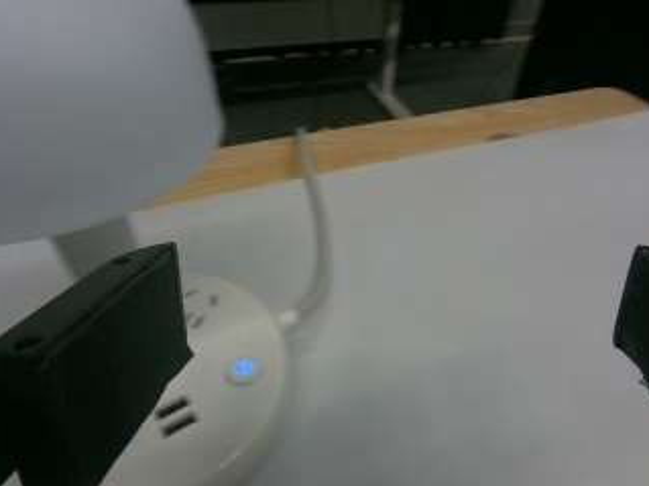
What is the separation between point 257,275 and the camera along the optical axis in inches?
10.82

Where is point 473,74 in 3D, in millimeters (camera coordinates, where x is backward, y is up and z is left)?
(-1994, 784, -690)

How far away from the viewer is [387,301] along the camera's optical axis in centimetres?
26.3

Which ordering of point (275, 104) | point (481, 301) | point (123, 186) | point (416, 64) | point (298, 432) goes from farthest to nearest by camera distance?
point (416, 64), point (275, 104), point (481, 301), point (298, 432), point (123, 186)

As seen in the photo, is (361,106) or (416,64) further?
(416,64)

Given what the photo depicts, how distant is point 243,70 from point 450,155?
1.56 m

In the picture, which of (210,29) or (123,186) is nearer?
(123,186)

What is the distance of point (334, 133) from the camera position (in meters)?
0.44

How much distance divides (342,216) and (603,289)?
0.18 meters

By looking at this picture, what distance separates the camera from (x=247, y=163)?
1.300ft

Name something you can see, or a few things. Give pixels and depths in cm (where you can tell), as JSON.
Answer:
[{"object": "light wooden strip", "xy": [416, 139], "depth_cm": 43.2}, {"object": "white globe lamp shade", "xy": [60, 112]}, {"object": "white cable", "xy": [322, 245]}]

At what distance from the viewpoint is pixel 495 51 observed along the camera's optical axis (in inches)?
85.00

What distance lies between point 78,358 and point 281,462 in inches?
6.10

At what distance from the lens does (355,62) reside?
1.88m

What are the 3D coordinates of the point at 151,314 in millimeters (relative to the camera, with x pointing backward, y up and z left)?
(-80, -13, 30)

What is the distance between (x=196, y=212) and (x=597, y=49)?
1195mm

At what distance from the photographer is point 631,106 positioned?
50.5 centimetres

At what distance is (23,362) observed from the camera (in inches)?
2.25
